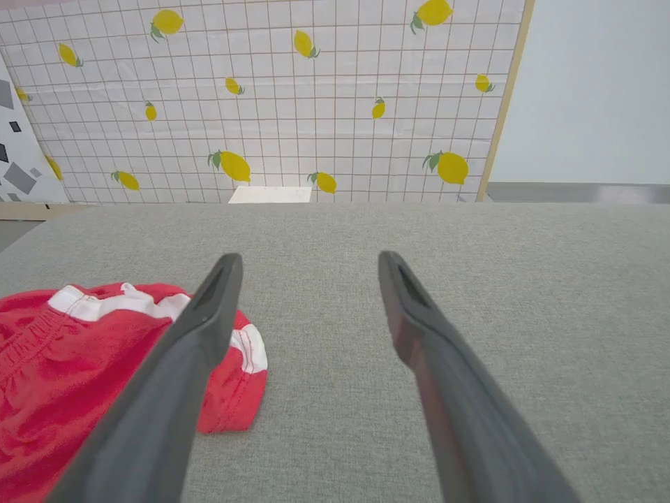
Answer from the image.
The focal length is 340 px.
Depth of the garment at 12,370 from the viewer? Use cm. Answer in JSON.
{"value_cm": 16.7}
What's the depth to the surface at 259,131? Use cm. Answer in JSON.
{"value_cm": 81.1}
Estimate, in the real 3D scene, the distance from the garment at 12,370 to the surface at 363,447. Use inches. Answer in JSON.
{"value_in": 7.8}
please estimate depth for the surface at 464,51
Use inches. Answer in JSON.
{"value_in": 28.1}
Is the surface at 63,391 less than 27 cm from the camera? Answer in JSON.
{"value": true}
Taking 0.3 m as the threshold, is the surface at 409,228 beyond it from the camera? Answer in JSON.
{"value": true}
